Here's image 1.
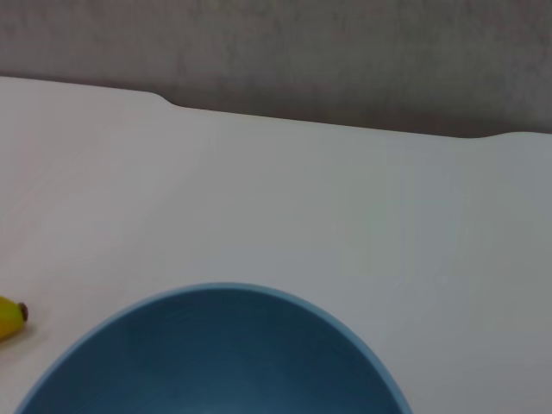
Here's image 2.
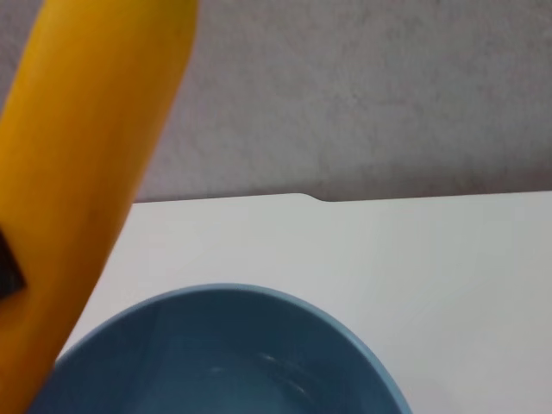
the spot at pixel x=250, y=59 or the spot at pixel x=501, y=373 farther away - the spot at pixel x=250, y=59
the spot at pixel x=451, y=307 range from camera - 41.0 cm
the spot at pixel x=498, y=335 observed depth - 37.4 cm
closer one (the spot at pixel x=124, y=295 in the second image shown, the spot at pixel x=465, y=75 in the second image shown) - the spot at pixel x=465, y=75 in the second image shown
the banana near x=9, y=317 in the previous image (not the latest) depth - 34.3 cm
